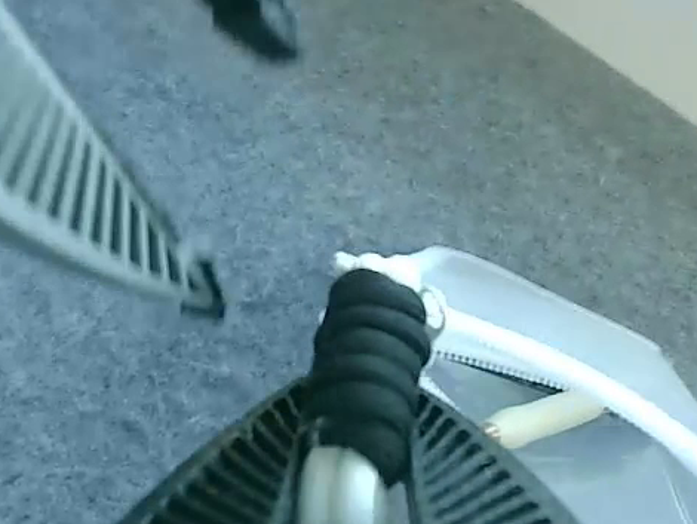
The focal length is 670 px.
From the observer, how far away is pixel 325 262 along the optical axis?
0.34 m

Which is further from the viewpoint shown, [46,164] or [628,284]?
[628,284]

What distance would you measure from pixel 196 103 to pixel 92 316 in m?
0.15

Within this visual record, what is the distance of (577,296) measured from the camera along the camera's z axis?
1.169ft

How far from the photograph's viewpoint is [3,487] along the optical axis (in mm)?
247

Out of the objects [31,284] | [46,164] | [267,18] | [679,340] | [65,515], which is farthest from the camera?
[679,340]

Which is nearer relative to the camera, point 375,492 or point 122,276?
point 375,492

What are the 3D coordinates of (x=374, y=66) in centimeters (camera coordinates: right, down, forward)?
(1.8, -13.4, 45.8)

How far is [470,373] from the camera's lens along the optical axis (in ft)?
0.97

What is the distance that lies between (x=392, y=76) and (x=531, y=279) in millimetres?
181

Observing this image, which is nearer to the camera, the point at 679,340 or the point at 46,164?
the point at 46,164

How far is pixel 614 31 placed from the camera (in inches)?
20.09

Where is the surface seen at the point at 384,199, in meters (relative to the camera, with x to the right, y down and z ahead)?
(0.020, -0.035, 0.373)

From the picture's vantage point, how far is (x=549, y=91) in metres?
0.48

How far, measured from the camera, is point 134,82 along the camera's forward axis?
39.5 centimetres

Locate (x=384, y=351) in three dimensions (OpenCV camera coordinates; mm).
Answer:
(6, 15, 110)

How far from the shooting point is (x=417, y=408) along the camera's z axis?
0.11 m

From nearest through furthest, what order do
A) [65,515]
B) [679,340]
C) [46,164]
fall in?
[46,164] → [65,515] → [679,340]

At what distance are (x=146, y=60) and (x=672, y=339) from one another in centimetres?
34.3

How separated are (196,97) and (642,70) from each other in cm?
34.1

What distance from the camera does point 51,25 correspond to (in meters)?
0.41

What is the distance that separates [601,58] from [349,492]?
20.30 inches

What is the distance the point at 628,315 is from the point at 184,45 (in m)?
0.31
